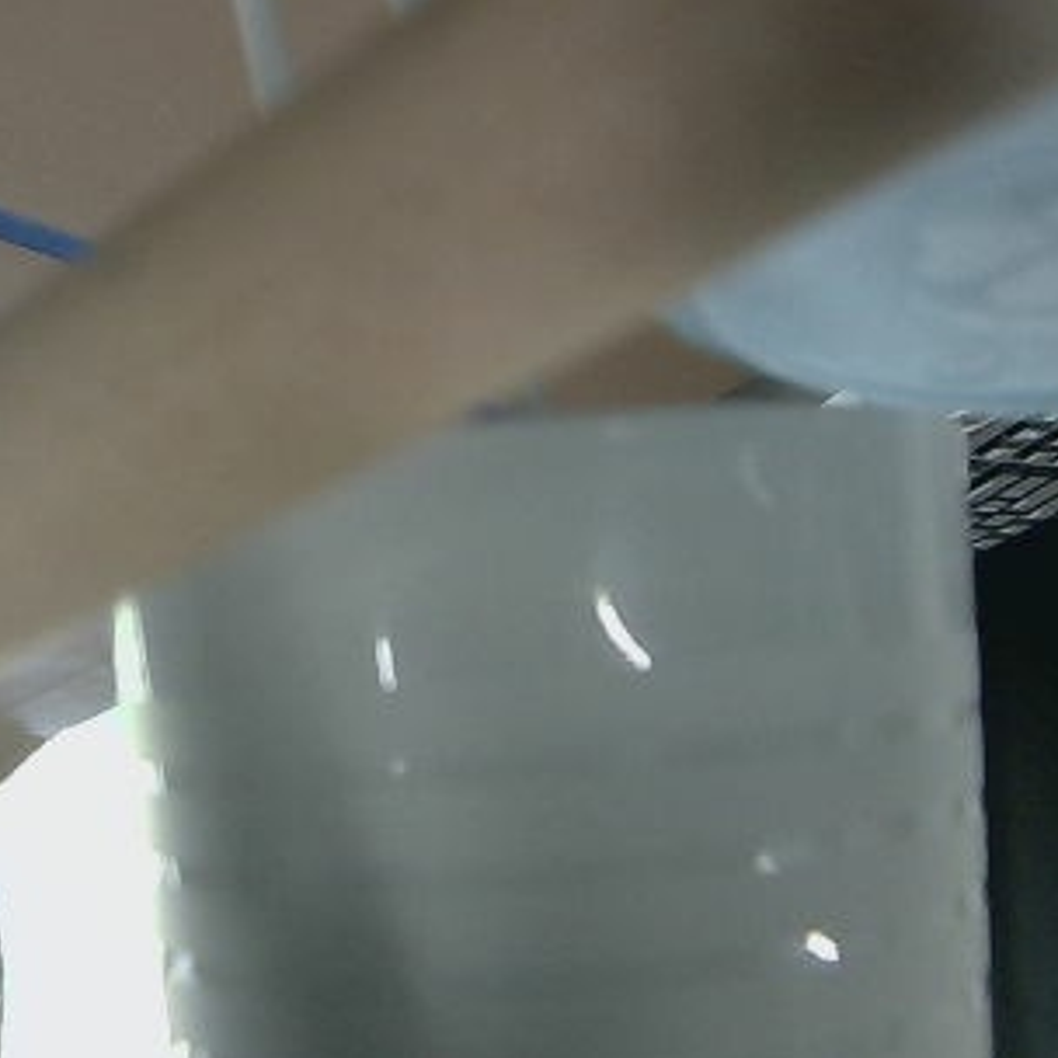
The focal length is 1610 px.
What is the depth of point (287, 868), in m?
0.100
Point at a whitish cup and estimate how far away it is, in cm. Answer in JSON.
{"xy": [565, 743], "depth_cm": 9.4}
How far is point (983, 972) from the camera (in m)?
0.110
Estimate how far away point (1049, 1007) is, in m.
0.463
